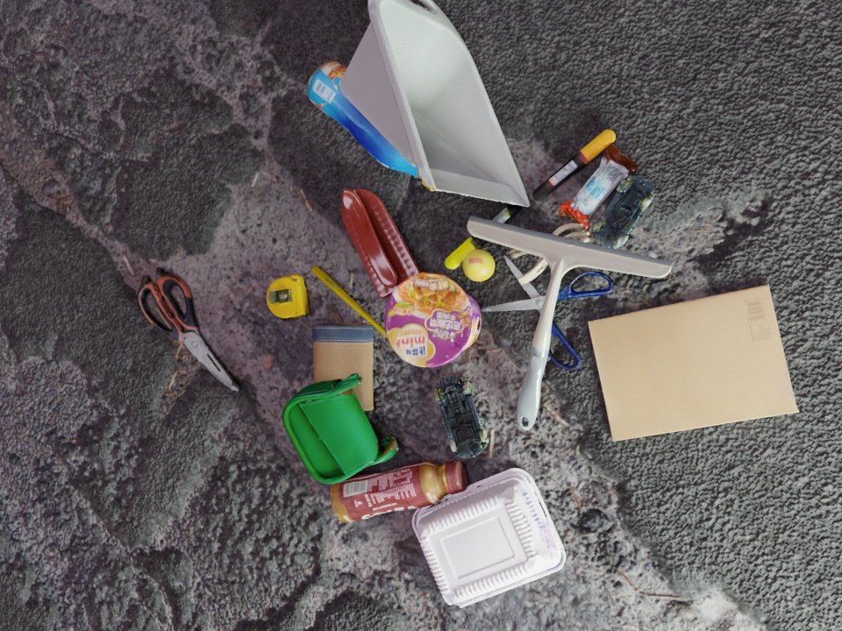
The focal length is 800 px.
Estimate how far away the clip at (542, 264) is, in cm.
98.0
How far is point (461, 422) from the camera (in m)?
1.002
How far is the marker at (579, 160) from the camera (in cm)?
98.7
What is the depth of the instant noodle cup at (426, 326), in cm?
99.3
